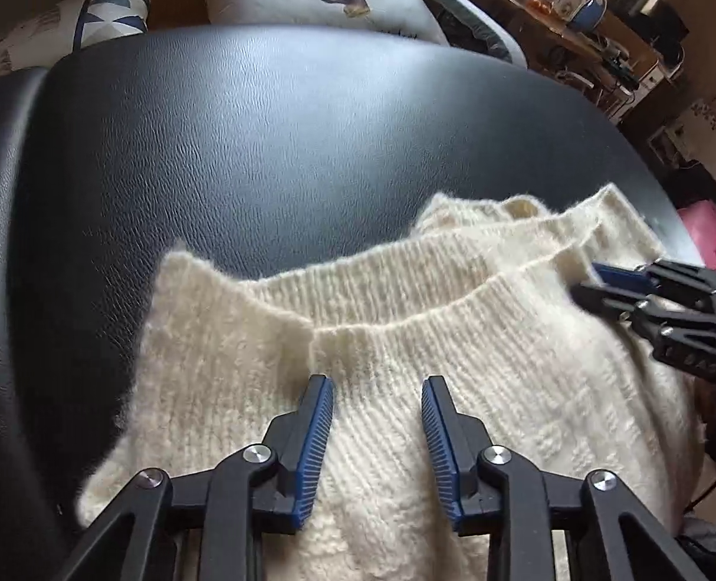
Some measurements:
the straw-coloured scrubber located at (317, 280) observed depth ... no straw-coloured scrubber visible
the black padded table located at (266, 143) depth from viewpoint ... 20.5 centimeters
